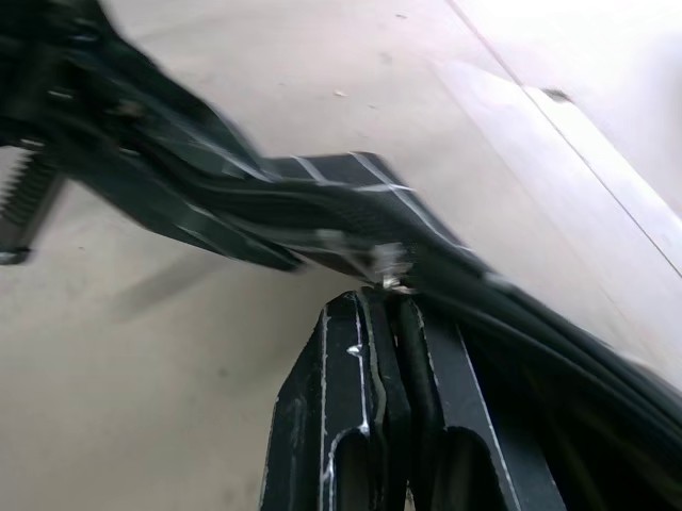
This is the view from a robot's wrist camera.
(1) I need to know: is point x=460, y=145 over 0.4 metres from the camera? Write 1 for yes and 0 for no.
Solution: 0
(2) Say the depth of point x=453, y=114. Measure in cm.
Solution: 20.5
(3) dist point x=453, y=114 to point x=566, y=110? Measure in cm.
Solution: 5.7
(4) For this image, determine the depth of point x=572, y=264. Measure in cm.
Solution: 17.3
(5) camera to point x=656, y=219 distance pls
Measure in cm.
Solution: 18.2
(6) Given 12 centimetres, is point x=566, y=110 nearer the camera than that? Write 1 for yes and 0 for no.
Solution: 0
